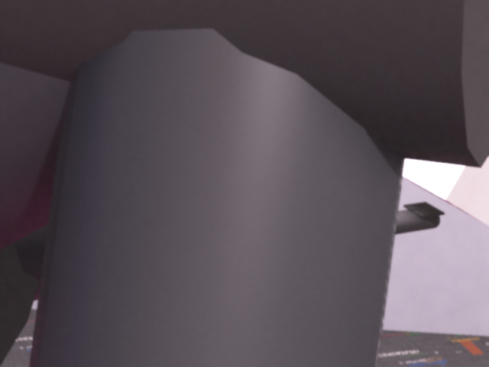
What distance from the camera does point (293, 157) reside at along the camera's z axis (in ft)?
0.71

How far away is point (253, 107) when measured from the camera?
21.7cm

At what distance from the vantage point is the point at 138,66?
222 mm

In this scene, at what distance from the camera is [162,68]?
0.22 metres

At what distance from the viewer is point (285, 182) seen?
21.7 cm

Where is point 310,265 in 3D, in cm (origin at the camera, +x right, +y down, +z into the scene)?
(1.2, 1.6, 22.1)

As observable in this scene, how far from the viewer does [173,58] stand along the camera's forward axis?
21.9 cm

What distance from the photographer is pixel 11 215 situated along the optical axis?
0.27 meters

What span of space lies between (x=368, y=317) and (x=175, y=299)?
4.2 centimetres

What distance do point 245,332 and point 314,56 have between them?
0.171ft

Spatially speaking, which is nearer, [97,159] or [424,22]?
[424,22]

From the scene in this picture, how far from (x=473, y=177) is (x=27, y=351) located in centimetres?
279.7

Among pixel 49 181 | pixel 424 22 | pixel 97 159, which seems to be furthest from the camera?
pixel 49 181

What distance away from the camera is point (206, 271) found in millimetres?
216

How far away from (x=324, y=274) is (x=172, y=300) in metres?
0.03

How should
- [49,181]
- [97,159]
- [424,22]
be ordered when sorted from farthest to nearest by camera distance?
[49,181]
[97,159]
[424,22]

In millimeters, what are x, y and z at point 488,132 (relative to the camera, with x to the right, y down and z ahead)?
(51, -11, 245)

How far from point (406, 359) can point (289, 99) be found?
304.0 centimetres

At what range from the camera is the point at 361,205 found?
22.7 centimetres

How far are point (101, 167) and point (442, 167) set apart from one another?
300 mm

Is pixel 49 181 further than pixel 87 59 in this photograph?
Yes

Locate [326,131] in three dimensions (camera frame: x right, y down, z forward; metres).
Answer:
(0.015, -0.010, 0.221)
